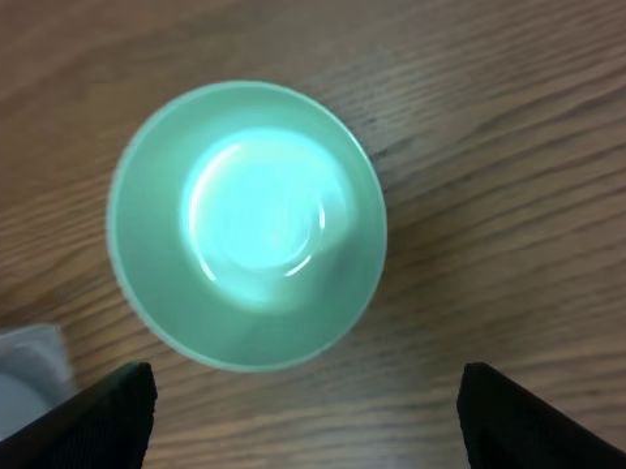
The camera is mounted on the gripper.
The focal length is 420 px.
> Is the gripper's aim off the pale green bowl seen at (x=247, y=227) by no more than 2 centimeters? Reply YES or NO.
NO
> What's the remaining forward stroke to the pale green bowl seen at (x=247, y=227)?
13 centimeters ahead.
